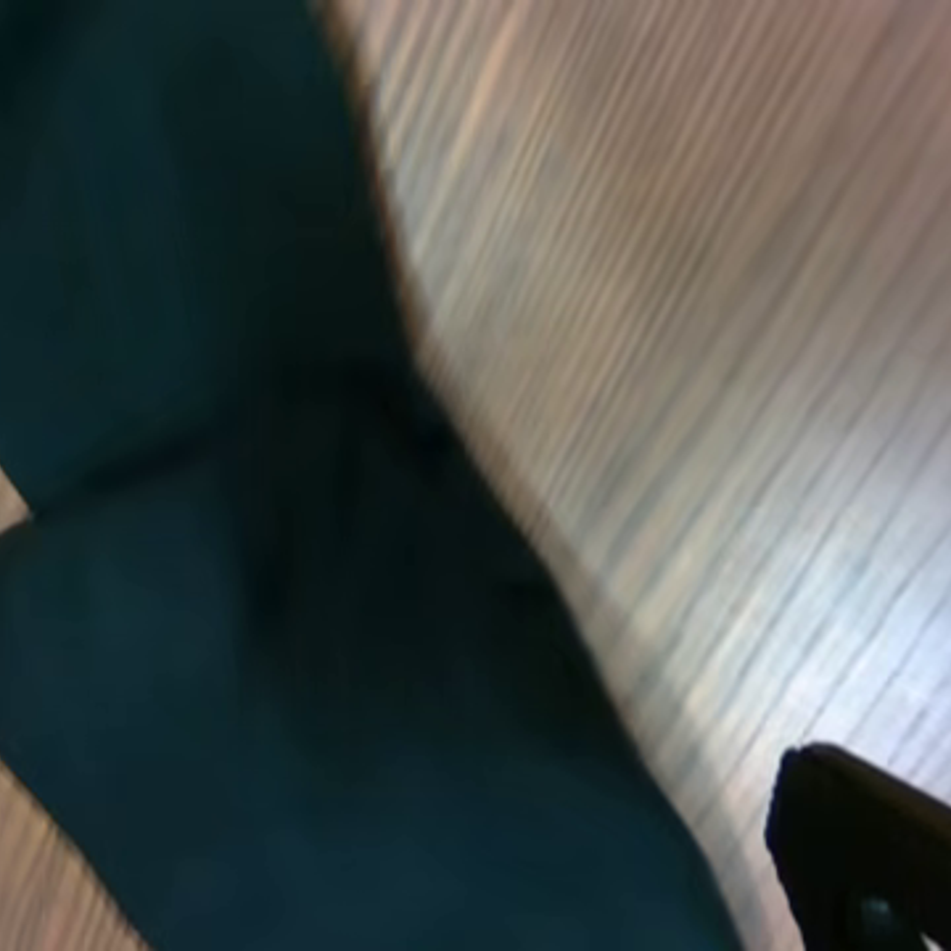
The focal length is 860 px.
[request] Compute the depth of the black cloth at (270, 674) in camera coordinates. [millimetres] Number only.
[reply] 225
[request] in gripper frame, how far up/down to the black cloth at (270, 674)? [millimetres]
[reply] 71 down
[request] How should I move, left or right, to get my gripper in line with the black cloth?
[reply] left
